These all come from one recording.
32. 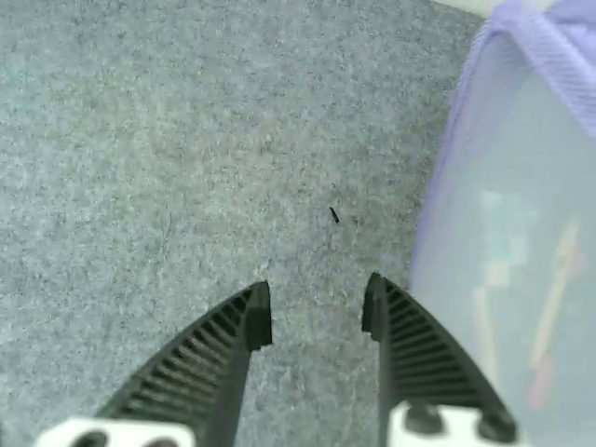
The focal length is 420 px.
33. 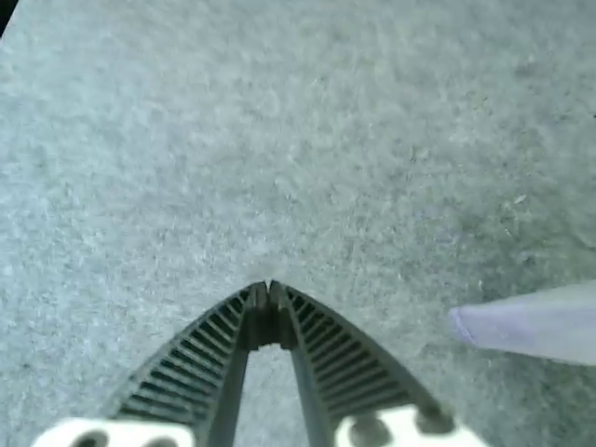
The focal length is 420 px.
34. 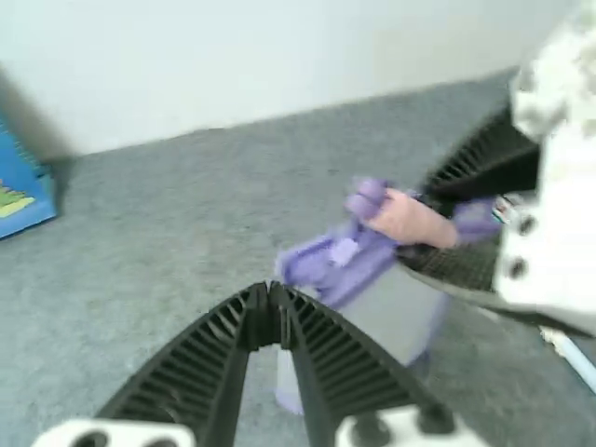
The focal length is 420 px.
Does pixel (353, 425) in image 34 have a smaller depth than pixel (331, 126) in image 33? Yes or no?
yes
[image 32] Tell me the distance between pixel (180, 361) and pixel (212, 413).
0.019 metres
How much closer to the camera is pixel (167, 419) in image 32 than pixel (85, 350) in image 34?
0.308 metres
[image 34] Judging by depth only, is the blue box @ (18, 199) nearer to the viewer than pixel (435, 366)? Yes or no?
no
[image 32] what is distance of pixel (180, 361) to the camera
0.098 metres
